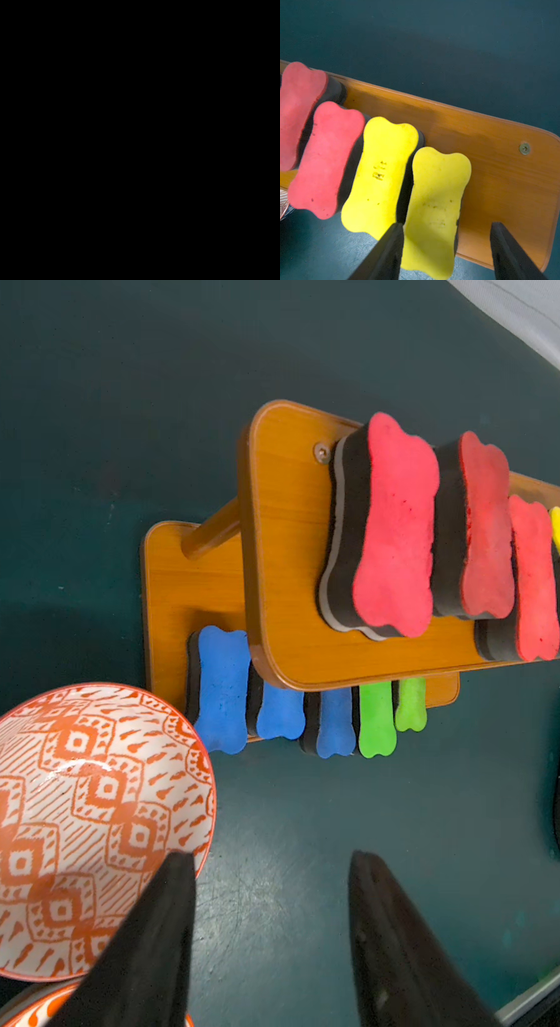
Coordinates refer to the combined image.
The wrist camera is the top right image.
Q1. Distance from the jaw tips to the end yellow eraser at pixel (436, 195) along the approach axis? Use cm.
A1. 1.5 cm

